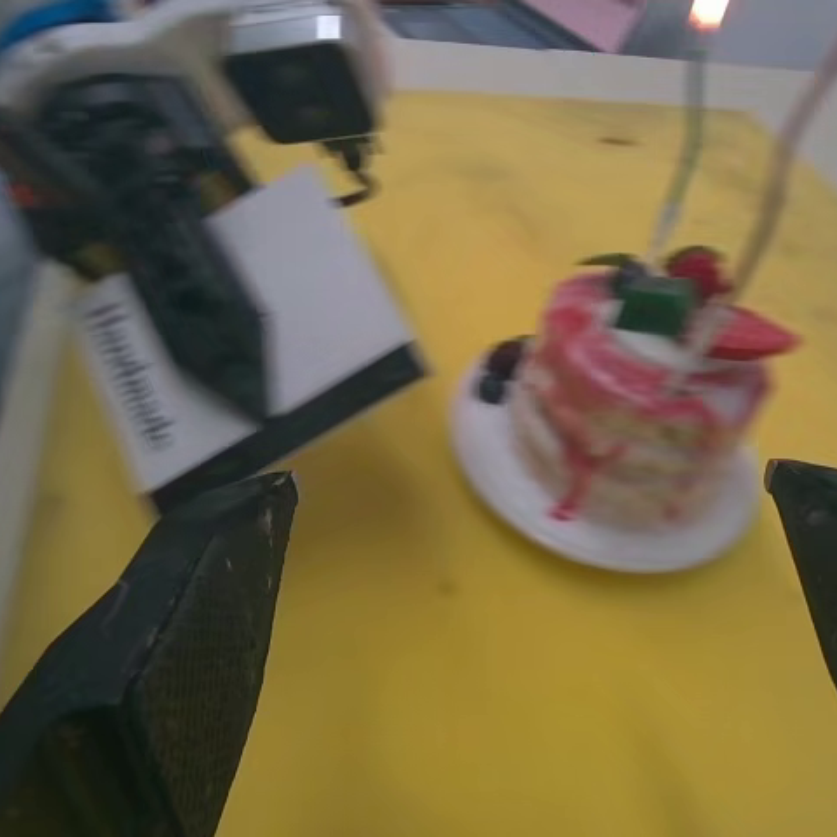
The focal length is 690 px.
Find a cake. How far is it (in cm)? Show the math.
Position in the image: (625, 436)
Endpoints: (569, 518), (707, 255)
Span in the image = sqrt((707 - 569)**2 + (518 - 255)**2) = 297 px
Real span ~ 9.7 cm
Distance from the camera = focal length * real span / span in the image = 690 * 9.7 / 297 = 22.5 cm
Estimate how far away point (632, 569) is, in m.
0.229
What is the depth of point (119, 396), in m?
0.183
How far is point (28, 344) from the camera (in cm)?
26.8
